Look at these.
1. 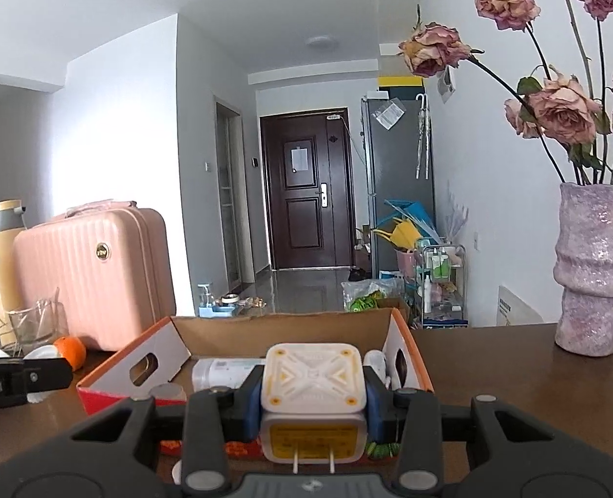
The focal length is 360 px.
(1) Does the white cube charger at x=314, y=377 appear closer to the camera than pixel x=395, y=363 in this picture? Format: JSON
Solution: {"answer": true}
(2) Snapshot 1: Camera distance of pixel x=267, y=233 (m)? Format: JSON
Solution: {"answer_m": 4.968}
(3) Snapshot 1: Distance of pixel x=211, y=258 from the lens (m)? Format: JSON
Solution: {"answer_m": 3.358}
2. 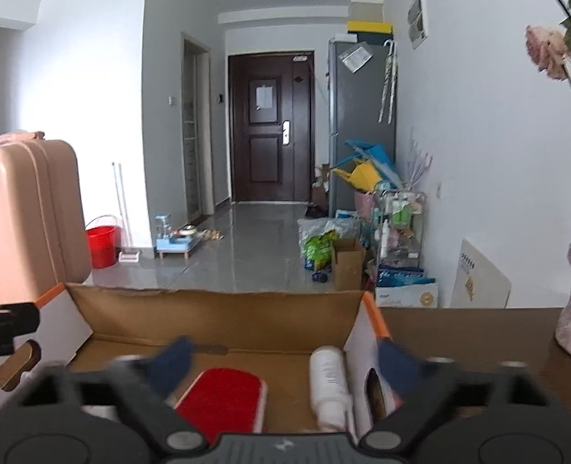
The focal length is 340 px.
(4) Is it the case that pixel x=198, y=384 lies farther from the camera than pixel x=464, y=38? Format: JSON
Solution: {"answer": false}
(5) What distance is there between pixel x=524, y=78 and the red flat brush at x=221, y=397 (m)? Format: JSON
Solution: {"answer_m": 1.059}
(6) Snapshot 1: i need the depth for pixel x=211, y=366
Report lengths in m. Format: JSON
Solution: {"answer_m": 0.340}
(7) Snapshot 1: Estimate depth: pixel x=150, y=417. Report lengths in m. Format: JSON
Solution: {"answer_m": 0.075}
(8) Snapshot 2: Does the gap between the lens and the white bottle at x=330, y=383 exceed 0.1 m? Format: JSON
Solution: {"answer": true}
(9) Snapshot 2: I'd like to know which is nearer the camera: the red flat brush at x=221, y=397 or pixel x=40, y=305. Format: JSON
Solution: {"answer": "red flat brush at x=221, y=397"}
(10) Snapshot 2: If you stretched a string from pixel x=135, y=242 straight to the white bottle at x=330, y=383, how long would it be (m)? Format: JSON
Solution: {"answer_m": 2.820}
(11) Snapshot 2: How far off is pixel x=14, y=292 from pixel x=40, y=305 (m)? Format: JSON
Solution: {"answer_m": 0.116}
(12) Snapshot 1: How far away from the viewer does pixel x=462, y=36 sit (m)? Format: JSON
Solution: {"answer_m": 1.542}
